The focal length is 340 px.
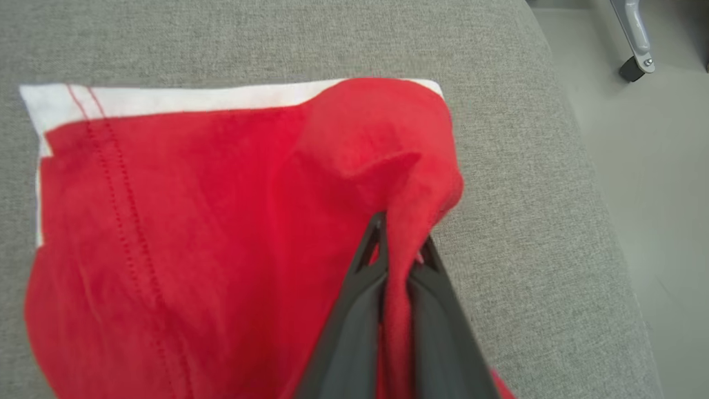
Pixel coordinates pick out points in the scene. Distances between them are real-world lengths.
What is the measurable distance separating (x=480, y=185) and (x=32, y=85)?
195 mm

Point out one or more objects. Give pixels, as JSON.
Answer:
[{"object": "black caster", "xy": [631, 70]}]

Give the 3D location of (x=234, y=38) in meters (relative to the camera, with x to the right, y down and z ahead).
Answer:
(-0.054, -0.073, 0.154)

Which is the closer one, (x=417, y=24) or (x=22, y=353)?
(x=22, y=353)

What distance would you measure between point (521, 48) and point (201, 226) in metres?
0.19

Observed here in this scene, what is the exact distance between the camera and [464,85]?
6.88 inches

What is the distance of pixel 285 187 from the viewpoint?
13.7 centimetres

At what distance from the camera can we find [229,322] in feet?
0.42

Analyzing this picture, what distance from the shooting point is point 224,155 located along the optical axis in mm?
142

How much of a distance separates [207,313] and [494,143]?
150mm

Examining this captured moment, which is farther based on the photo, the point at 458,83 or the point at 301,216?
the point at 458,83

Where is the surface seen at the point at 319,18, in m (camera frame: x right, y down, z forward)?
(-0.017, -0.089, 0.165)

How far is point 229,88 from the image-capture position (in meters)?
0.15

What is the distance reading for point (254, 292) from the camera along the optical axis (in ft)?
0.43

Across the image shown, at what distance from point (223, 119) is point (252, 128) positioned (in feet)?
0.04

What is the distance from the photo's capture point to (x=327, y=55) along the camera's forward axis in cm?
16.2

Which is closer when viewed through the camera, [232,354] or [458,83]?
[232,354]

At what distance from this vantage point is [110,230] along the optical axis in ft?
0.41
